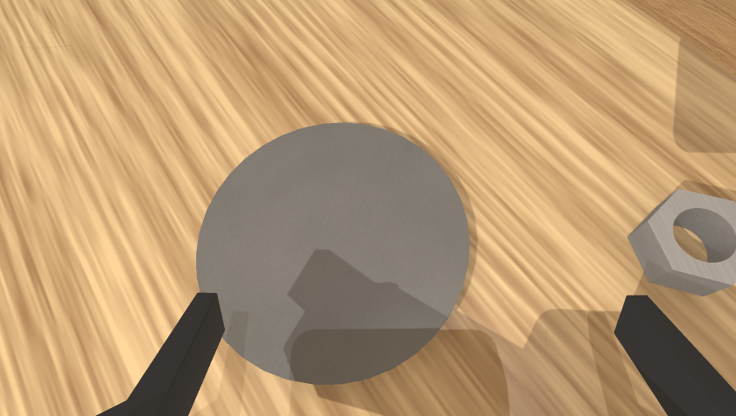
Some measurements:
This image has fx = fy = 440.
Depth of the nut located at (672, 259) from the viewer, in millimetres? Around 122 mm.
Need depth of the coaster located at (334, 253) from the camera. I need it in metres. 0.142 m.
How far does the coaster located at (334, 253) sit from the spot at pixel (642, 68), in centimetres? I get 13.3 cm.
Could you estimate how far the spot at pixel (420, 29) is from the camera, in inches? Roughly 7.2 in.
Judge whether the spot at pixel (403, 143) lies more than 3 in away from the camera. Yes.
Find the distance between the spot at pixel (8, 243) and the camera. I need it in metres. I'd say 0.159 m.
